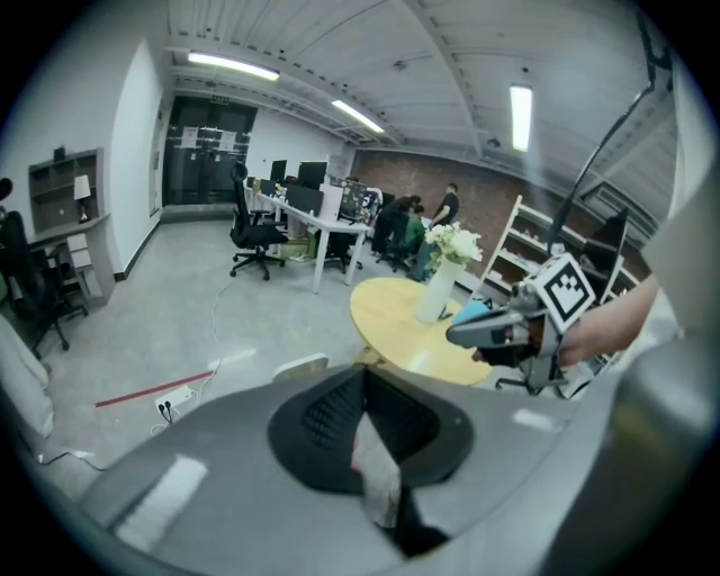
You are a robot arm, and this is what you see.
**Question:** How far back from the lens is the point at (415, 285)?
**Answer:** That's 34.3 inches.

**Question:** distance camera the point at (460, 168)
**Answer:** The depth is 118.0 inches.

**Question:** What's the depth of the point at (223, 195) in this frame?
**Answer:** Depth: 120.5 inches.

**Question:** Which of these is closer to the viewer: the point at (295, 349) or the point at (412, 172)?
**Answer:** Going with the point at (295, 349).

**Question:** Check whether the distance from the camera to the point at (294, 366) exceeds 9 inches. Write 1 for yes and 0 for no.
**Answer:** 1

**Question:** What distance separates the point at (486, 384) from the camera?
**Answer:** 47.1 inches, roughly.

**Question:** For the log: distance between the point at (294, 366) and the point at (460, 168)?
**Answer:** They're about 171.6 inches apart.

